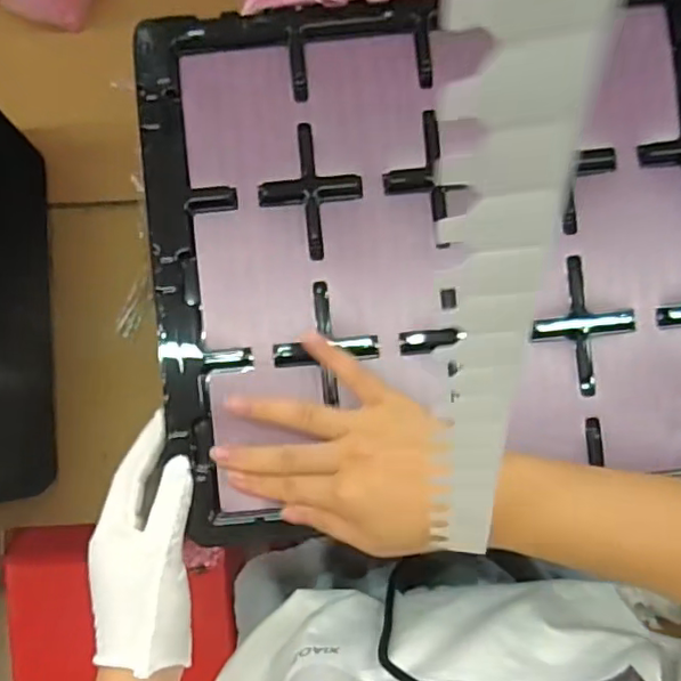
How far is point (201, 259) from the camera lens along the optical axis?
0.445 metres

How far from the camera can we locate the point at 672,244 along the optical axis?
1.493ft

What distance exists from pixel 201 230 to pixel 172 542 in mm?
201

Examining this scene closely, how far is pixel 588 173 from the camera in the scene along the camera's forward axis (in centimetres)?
46.6

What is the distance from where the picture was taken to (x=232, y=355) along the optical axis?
1.408ft

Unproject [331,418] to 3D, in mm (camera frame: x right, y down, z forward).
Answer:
(-6, 48, 395)

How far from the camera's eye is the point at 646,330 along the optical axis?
443 millimetres

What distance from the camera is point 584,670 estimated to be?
1.131 ft

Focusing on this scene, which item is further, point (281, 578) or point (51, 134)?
point (51, 134)

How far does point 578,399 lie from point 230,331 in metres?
0.228

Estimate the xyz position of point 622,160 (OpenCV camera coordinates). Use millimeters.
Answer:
(183, -114, 467)

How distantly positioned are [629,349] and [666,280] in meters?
0.050

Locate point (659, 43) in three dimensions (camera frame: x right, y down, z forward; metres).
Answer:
(0.210, -0.191, 0.484)

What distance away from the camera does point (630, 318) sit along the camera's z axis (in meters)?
0.440

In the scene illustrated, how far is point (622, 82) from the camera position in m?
0.476

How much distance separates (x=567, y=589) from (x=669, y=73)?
0.348 metres

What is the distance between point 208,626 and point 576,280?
0.620 metres

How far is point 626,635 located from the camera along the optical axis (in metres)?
0.373

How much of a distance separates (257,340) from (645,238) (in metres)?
0.259

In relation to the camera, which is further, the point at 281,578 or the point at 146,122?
the point at 281,578

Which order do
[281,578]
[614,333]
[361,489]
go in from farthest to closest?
[281,578] > [614,333] > [361,489]

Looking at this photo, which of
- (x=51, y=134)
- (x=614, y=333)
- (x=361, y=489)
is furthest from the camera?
(x=51, y=134)
